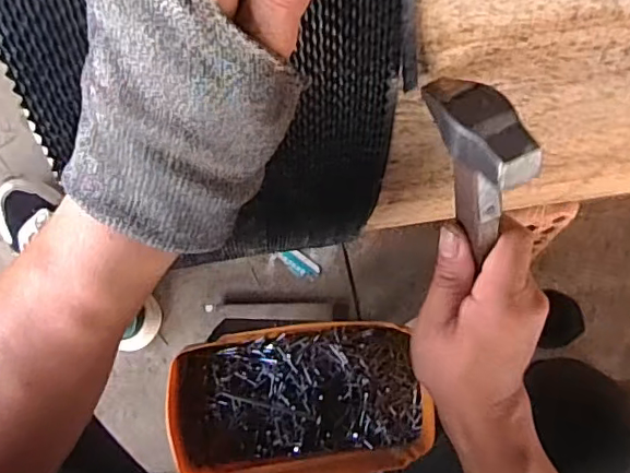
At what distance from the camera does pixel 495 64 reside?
0.34 metres

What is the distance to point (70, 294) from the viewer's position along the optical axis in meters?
0.29

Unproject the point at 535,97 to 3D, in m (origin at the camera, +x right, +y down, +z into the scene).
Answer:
(0.129, -0.080, 0.367)

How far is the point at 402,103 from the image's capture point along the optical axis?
35.4 cm

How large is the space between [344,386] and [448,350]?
0.18 m

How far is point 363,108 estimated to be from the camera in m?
0.34

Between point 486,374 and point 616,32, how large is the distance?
0.666ft

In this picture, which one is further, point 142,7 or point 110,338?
point 110,338

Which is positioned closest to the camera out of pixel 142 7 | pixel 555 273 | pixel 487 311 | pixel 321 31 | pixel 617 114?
pixel 142 7

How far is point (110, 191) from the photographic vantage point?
279 mm

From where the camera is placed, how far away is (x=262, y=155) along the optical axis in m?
0.27

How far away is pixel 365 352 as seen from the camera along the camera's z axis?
1.713 feet

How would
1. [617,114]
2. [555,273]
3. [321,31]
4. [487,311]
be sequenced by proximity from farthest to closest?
[555,273] → [617,114] → [487,311] → [321,31]

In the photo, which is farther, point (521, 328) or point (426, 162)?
point (426, 162)

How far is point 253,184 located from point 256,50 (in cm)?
7.6

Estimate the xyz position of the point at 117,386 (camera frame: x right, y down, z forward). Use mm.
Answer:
(-293, 223, 893)

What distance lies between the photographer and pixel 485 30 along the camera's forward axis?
325 millimetres

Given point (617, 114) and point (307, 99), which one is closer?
point (307, 99)

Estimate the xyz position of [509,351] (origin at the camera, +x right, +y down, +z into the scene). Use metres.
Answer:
(0.117, 0.069, 0.362)

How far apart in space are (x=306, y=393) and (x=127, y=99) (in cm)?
32.0

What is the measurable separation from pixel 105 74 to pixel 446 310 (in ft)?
0.73

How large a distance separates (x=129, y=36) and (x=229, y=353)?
0.31m

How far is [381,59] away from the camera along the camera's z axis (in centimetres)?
32.4
